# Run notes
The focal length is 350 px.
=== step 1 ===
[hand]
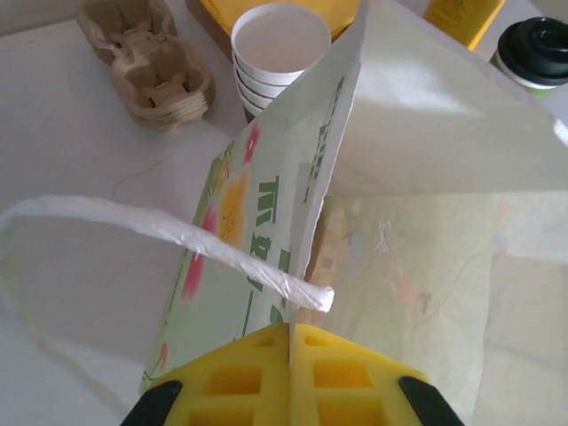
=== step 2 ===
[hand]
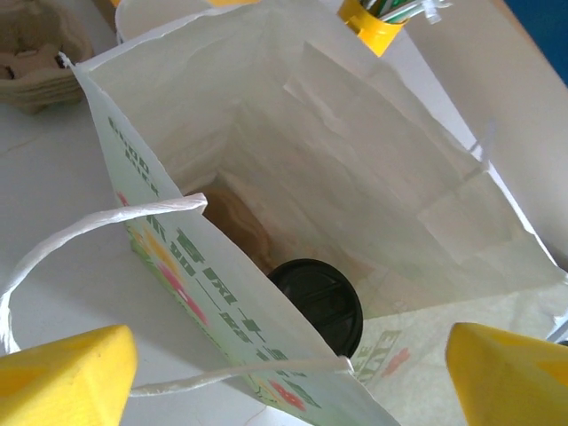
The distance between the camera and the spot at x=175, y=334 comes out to 13.3 inches.
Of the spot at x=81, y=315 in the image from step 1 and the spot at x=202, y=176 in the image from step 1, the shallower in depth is the spot at x=81, y=315 in the image from step 1.
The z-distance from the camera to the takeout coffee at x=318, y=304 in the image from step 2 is 10.4 inches.
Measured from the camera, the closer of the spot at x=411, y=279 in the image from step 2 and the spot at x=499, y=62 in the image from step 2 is the spot at x=411, y=279 in the image from step 2.
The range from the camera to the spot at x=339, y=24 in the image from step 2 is 7.1 inches.
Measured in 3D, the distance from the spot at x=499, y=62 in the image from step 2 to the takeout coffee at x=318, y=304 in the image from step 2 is 22.8 inches.
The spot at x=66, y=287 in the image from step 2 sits 12.6 inches from the camera.
